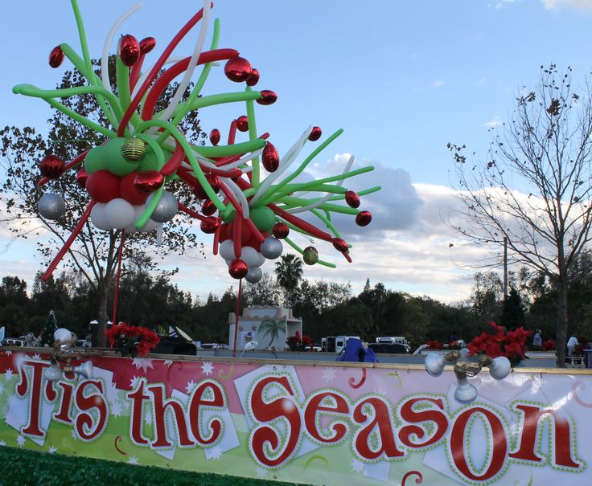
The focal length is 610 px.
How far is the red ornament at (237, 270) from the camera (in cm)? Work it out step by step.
Endpoints: (238, 258), (238, 279)
True size ~ 27.8 cm
Size in pixels = 279 - 258 = 21 px
Depth = focal length * true size / size in pixels = 610 * 27.8 / 21 = 807.5 cm
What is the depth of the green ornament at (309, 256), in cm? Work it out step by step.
Endpoints: (311, 245), (311, 265)
True size ~ 32.0 cm
Size in pixels = 265 - 245 = 20 px
Depth = focal length * true size / size in pixels = 610 * 32.0 / 20 = 976.0 cm
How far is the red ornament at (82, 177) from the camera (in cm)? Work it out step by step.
Endpoints: (84, 169), (80, 187)
True size ~ 25.3 cm
Size in pixels = sqrt((84 - 80)**2 + (187 - 169)**2) = 18 px
Depth = focal length * true size / size in pixels = 610 * 25.3 / 18 = 857.4 cm
